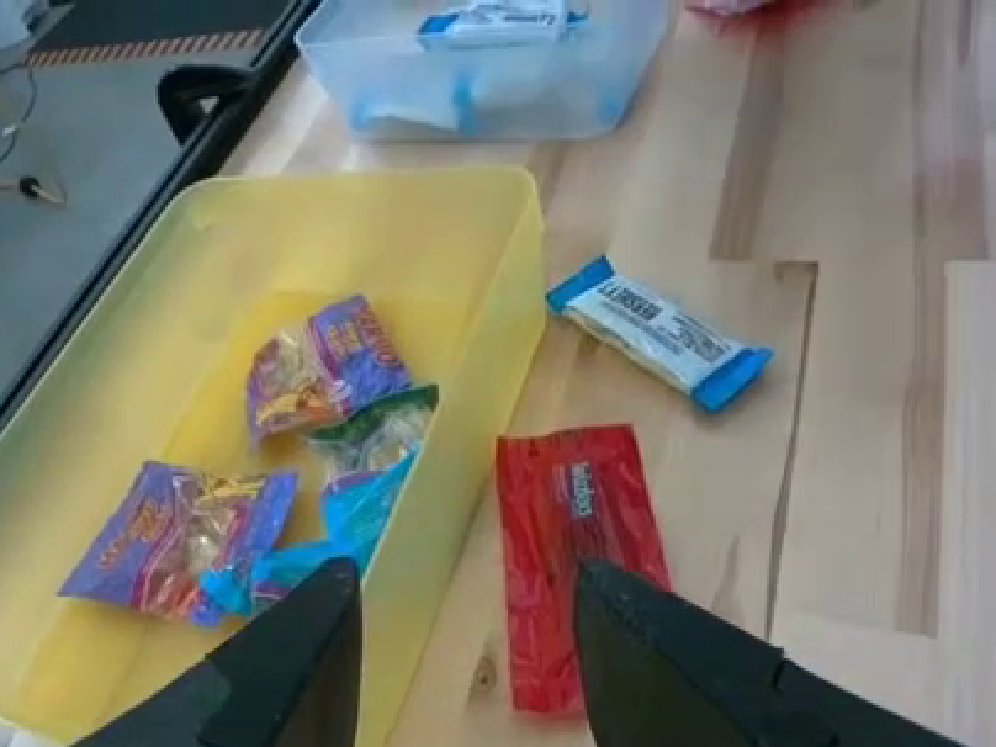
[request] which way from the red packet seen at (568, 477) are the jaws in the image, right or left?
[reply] left
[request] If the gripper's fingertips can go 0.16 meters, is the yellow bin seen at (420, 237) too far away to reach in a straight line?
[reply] Yes
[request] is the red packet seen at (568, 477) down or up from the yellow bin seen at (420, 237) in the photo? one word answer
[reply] down
